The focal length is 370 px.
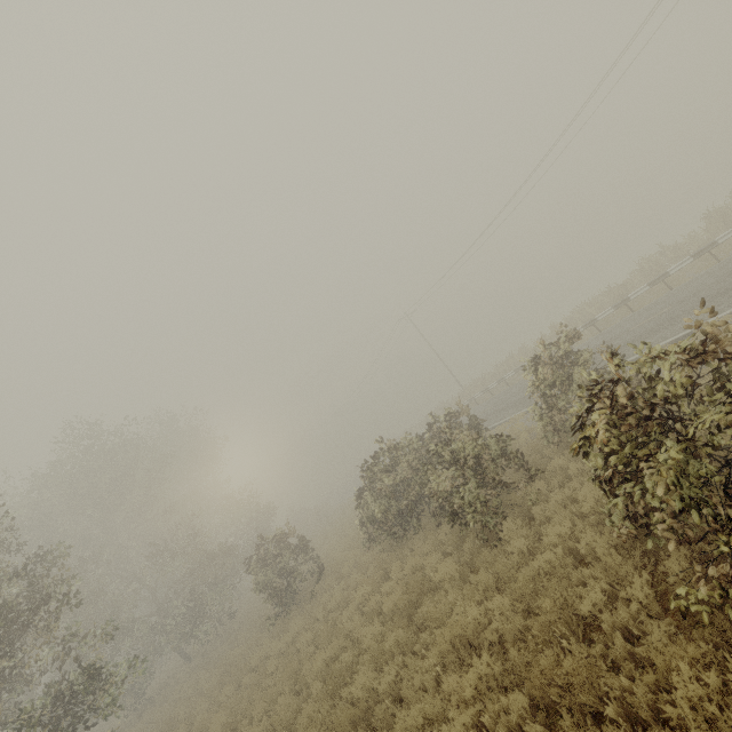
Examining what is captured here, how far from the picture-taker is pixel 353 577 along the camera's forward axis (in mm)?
14180

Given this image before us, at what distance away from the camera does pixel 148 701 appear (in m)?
20.2

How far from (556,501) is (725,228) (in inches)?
808

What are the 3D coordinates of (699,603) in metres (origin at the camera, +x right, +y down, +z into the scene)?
(3.82, 2.72, 4.19)

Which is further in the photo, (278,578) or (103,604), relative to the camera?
(103,604)

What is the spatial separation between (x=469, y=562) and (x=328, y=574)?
33.7 ft

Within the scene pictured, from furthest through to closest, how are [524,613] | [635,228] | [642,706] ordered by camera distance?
[635,228] > [524,613] > [642,706]

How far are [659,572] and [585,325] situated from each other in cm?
1924

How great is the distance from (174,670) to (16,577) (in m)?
23.0

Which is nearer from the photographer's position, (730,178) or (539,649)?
(539,649)

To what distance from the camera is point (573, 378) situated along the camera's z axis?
9.94 meters

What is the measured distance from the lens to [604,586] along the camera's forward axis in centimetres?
540

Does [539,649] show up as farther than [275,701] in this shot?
No

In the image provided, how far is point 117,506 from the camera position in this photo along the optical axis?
23.3 metres

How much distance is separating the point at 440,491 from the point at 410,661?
3.99 m

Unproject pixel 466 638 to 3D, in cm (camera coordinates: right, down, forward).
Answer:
(181, 493, 661)

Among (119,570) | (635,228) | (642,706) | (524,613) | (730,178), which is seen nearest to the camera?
(642,706)

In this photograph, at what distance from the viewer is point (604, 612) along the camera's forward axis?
5215 millimetres

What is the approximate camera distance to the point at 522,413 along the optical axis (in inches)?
702

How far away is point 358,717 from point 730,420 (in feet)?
24.7

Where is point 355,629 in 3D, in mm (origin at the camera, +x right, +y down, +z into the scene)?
(-311, 7546, 10477)

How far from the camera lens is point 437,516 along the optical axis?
11.9m

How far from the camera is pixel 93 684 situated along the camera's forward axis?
8.96m
